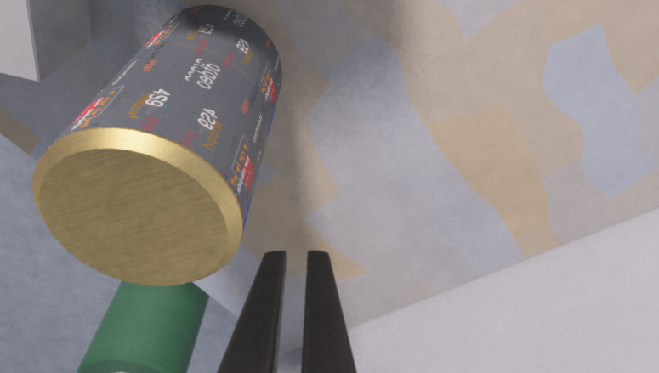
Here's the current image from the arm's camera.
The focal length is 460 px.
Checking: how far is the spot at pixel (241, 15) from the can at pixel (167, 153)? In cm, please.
11 centimetres
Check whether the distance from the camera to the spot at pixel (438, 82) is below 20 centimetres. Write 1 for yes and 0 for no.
0
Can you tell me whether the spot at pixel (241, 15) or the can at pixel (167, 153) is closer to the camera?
The can at pixel (167, 153)
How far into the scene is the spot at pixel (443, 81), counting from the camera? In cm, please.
24 centimetres
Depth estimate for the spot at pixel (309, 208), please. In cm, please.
30 centimetres
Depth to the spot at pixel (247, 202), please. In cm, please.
16 centimetres
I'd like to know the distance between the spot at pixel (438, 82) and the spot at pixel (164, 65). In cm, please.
14 centimetres
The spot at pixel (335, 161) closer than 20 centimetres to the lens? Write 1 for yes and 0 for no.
0
